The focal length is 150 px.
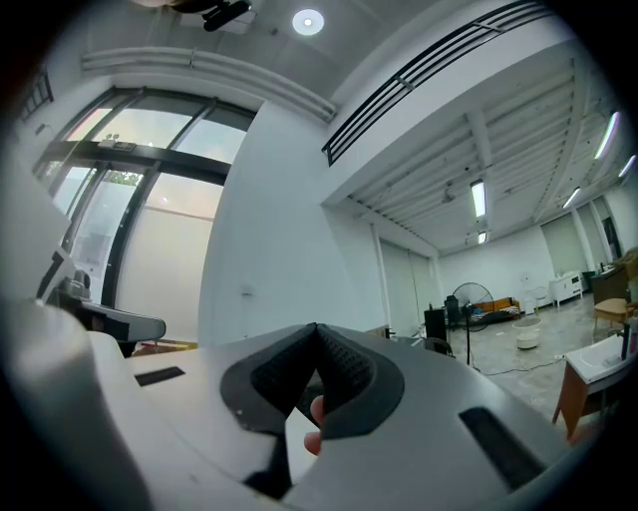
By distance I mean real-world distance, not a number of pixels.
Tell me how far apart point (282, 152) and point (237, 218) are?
51.13 inches

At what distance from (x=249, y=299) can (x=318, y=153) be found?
256.5cm

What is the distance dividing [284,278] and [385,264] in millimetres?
2225

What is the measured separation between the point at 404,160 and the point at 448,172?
2.587 feet

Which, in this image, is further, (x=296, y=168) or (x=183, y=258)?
(x=296, y=168)

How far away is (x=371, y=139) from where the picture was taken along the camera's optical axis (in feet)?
4.374

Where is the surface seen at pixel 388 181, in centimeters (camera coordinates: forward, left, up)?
(192.5, -98.2, 100.1)

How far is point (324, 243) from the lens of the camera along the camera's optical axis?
6.111 feet

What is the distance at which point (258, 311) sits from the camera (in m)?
1.198

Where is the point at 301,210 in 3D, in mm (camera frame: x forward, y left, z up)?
(1813, 216, 511)

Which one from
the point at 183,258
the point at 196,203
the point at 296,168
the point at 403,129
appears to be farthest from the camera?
the point at 296,168

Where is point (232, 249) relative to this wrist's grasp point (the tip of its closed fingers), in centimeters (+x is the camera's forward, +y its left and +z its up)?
(112.4, 75.7, 7.6)

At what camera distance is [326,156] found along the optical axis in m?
2.541

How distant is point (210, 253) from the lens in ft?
3.648

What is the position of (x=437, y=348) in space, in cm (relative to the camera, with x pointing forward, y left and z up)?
(184.0, -193.0, -159.1)

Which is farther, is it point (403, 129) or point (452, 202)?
point (452, 202)

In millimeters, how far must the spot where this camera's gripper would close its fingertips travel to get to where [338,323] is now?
1707

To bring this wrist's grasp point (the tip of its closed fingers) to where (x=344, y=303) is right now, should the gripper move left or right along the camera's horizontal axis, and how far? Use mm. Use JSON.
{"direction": "right", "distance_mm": 312}

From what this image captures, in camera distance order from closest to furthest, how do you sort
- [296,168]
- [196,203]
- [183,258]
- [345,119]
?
[183,258], [196,203], [296,168], [345,119]

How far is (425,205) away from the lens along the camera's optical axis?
7.880 ft

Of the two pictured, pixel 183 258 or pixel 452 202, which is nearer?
pixel 183 258

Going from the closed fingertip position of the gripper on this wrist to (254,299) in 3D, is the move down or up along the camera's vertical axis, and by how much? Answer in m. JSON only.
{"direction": "down", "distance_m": 0.364}

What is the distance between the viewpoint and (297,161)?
2.053 metres

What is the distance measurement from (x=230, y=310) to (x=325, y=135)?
3.592m

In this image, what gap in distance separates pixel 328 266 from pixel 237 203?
121.4cm

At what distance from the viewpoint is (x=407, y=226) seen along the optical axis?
10.432 feet

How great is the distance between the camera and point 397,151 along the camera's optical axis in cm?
121.4
